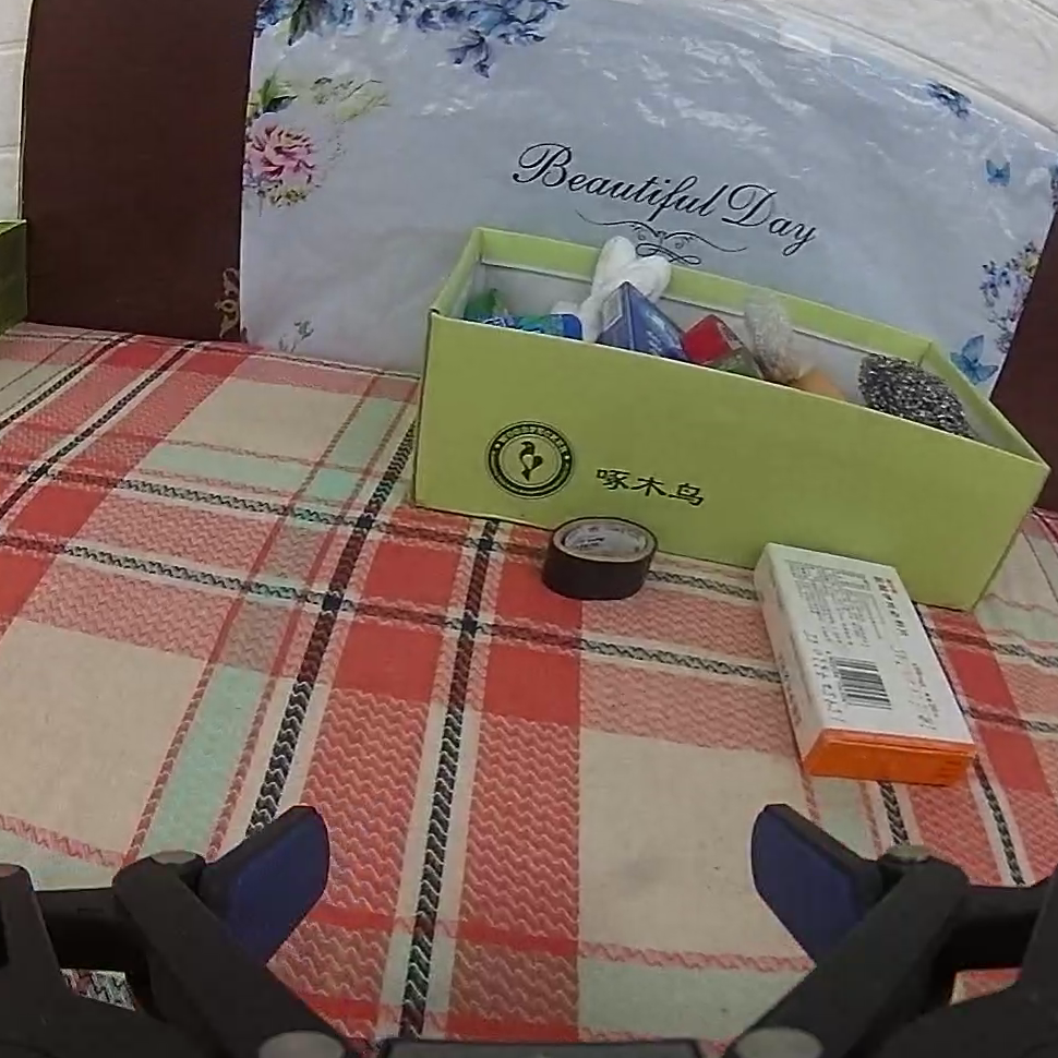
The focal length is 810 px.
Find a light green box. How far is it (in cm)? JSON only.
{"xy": [724, 470], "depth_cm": 32.1}
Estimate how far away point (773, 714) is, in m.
0.286
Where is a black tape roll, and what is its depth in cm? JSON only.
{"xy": [600, 558], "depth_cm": 30.6}
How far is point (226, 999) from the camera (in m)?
0.065
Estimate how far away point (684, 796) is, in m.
0.251
